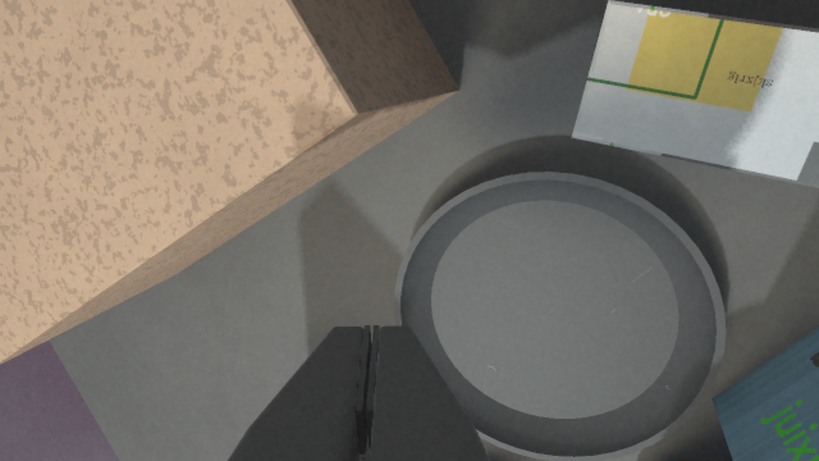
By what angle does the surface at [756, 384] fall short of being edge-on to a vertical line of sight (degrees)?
0
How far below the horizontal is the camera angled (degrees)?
64
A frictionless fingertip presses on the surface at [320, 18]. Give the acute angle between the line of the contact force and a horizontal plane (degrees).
0
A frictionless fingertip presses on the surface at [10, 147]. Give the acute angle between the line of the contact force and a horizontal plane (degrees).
90
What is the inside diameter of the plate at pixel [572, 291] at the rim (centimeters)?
13
